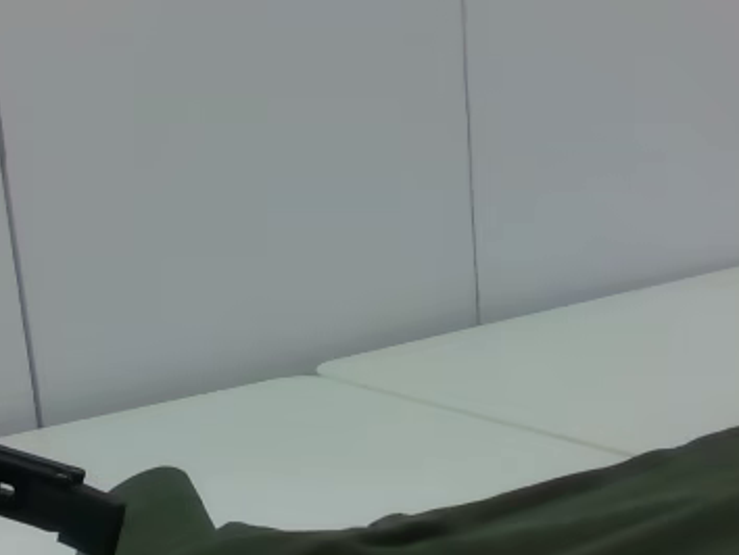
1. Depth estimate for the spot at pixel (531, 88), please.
103.6 centimeters.
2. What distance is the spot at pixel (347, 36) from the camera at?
93.4 centimeters.
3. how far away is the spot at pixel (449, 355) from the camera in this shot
93.6 centimeters.
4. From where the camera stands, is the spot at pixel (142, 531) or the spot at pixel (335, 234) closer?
The spot at pixel (142, 531).
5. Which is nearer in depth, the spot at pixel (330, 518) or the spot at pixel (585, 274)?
The spot at pixel (330, 518).
